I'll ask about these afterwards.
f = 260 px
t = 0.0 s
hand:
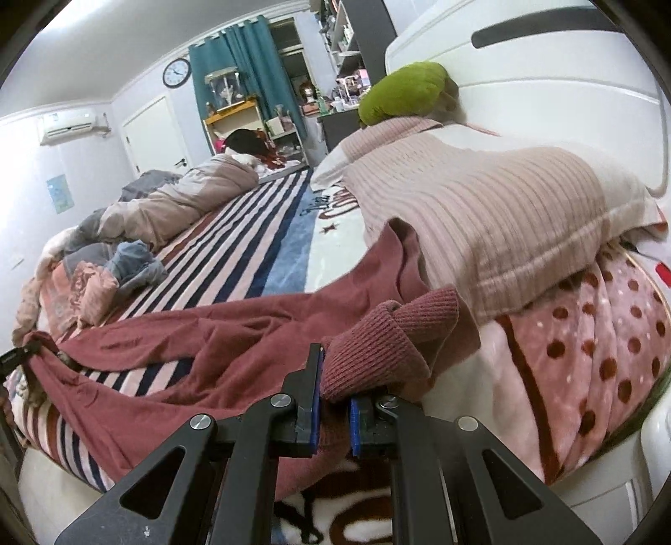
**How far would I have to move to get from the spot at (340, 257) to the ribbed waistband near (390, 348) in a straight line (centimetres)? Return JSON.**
{"answer_cm": 30.5}

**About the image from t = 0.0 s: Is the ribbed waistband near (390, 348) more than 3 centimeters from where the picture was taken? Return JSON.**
{"answer": true}

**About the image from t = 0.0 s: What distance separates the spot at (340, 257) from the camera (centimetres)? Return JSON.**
{"answer_cm": 38.3}

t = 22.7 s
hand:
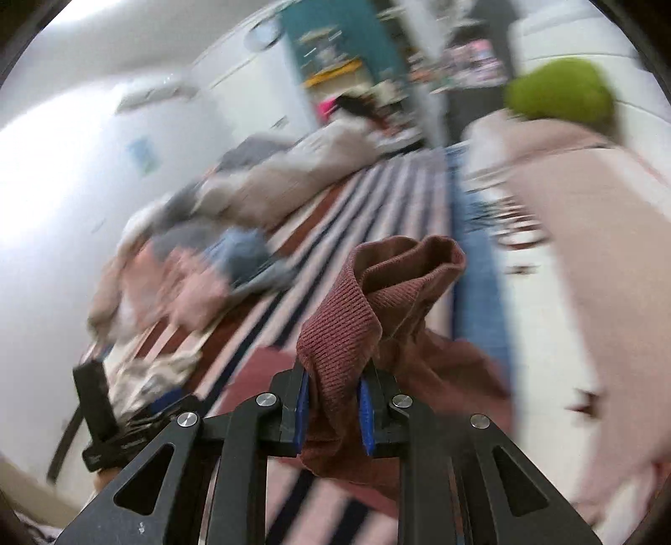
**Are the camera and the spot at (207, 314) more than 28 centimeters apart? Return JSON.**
{"answer": true}

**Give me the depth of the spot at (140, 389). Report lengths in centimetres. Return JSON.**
{"answer_cm": 35.4}

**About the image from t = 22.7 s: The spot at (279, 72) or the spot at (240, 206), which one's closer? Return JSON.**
{"answer": "spot at (240, 206)"}

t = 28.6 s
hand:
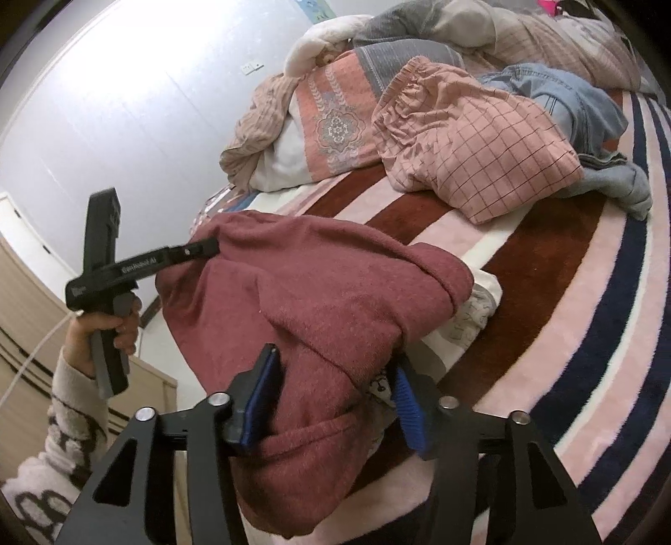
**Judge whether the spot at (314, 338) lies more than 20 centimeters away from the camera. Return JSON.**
{"answer": false}

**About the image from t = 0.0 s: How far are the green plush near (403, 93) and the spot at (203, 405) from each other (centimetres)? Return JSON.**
{"answer_cm": 85.8}

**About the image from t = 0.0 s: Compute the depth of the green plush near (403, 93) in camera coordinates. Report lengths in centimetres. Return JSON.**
{"answer_cm": 59.1}

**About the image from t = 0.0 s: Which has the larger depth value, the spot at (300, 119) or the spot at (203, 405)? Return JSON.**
{"answer": "spot at (300, 119)"}

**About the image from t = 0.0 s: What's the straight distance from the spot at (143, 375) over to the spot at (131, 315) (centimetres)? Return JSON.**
{"answer_cm": 25.4}

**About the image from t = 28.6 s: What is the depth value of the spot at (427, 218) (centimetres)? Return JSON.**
{"answer_cm": 26.0}

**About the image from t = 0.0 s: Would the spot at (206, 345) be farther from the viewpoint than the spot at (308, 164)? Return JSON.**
{"answer": false}

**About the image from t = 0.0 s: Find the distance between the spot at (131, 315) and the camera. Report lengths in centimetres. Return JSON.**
{"answer_cm": 44.2}

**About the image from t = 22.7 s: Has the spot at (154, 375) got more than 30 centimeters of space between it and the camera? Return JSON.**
{"answer": true}

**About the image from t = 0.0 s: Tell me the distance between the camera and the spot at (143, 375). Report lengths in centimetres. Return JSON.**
{"answer_cm": 27.0}

